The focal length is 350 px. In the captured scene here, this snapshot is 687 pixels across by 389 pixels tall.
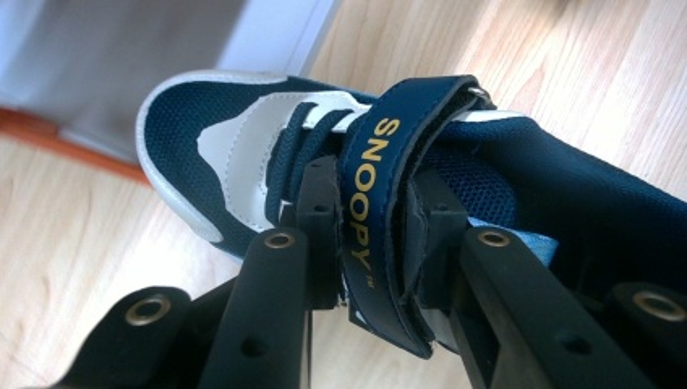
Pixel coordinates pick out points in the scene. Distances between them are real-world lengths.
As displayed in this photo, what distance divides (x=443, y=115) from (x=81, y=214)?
250mm

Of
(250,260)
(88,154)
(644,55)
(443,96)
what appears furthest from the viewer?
(644,55)

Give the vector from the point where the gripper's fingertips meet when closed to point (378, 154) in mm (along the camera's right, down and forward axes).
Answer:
(5, -6, -12)

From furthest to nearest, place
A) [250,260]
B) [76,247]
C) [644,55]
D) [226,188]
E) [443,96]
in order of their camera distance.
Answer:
[76,247] > [644,55] > [226,188] > [443,96] > [250,260]

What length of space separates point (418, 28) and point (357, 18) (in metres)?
0.040

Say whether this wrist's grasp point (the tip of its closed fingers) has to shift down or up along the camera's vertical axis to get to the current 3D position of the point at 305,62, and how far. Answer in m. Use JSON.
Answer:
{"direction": "up", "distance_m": 0.080}

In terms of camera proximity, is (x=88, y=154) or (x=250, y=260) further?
(x=88, y=154)

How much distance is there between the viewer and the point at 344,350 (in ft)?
0.673

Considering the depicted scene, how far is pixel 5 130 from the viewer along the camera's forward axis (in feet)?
0.545

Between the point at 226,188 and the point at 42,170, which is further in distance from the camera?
the point at 42,170

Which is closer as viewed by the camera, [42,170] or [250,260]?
[250,260]

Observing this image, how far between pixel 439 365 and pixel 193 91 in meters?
0.187

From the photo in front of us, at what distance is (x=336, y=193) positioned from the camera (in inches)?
3.56

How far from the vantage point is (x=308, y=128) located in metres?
0.129

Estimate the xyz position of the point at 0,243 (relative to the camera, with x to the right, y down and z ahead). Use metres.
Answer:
(-0.238, 0.034, 0.242)

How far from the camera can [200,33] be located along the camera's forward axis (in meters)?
0.234

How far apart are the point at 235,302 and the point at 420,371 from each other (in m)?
0.172

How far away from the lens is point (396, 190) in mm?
93

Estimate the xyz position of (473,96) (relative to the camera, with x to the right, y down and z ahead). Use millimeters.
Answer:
(39, -29, 105)

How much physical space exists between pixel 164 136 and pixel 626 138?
23.7 centimetres

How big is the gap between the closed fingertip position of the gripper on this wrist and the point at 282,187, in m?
0.032

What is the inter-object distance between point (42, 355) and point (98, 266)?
0.221 feet

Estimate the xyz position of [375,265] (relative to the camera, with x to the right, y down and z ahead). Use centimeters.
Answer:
(0.9, 1.9, 9.6)

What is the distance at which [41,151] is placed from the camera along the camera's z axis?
24.6cm

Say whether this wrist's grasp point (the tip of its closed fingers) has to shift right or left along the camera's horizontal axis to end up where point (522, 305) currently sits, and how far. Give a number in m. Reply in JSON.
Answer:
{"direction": "right", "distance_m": 0.025}

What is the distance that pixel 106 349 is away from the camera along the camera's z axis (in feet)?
0.173

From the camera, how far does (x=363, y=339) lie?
0.670 ft
